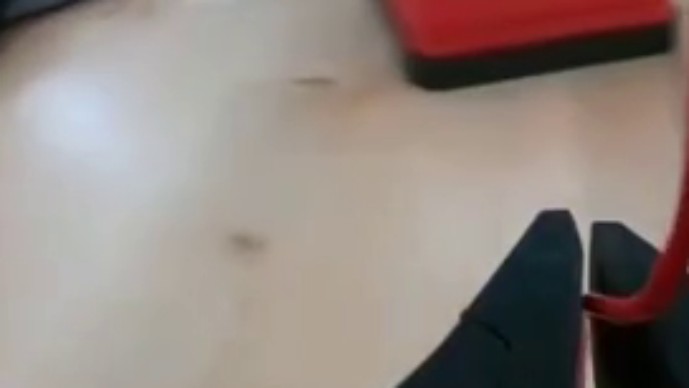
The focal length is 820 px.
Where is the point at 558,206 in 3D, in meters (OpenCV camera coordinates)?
(0.063, 0.004, 0.236)

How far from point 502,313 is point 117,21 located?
1.140 ft

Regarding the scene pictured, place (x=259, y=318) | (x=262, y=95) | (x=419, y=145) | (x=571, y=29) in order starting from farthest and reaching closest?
(x=262, y=95) > (x=571, y=29) > (x=419, y=145) > (x=259, y=318)

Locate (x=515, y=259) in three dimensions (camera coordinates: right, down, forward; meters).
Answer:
(0.019, 0.007, 0.089)

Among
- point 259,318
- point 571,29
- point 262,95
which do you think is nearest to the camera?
point 259,318

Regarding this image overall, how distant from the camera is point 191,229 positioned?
25.5 centimetres

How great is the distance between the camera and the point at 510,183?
9.80 inches

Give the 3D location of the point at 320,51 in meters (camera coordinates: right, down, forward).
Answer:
(-0.009, -0.059, 0.341)

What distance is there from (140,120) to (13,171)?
4.3 cm

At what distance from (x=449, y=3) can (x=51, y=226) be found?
5.75 inches

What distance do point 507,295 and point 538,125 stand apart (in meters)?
0.202

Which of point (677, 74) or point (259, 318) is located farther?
point (677, 74)

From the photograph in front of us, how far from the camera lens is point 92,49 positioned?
14.58 inches

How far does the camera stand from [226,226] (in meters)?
0.253

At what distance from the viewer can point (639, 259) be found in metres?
0.086

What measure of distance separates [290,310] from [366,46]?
15.0 cm

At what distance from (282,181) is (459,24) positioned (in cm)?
8.6

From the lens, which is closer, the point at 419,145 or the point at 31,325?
the point at 31,325

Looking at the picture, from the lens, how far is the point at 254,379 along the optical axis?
202 millimetres

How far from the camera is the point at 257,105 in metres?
0.310

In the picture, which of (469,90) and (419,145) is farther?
(469,90)

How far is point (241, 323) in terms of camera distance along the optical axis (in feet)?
0.716

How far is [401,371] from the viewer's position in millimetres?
196
